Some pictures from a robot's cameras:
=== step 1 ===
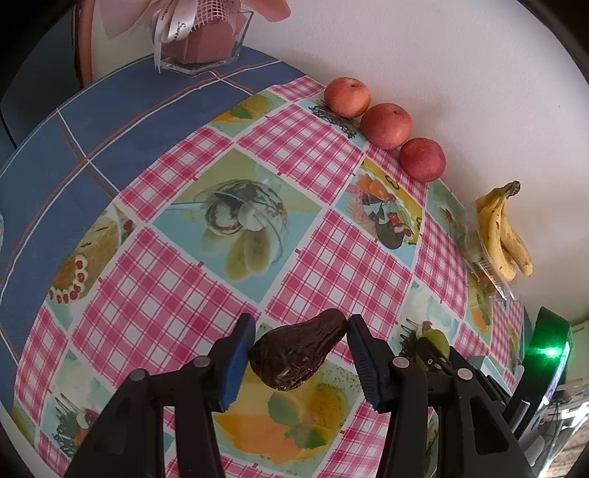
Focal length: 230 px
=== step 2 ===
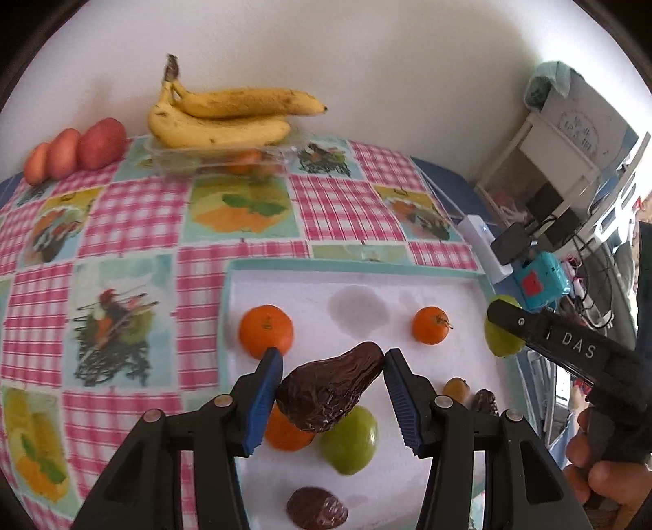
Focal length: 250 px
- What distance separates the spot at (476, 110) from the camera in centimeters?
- It's roughly 36.7 cm from the lens.
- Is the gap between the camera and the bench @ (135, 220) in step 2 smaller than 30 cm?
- Yes
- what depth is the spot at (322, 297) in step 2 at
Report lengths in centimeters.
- The depth is 21.8 cm.
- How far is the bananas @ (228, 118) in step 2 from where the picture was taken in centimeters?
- Roughly 23.4 cm from the viewpoint.
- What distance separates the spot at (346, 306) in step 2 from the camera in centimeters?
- Close to 22.2 cm.
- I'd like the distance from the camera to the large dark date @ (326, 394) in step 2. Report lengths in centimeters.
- The depth is 9.7 cm.
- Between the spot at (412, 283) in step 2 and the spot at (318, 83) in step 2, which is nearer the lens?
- Pretty sure it's the spot at (412, 283) in step 2.
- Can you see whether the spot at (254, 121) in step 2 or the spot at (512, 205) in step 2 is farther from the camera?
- The spot at (512, 205) in step 2 lies farther out.
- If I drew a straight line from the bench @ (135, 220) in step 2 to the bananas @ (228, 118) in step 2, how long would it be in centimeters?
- Best guess: 16.1 cm.
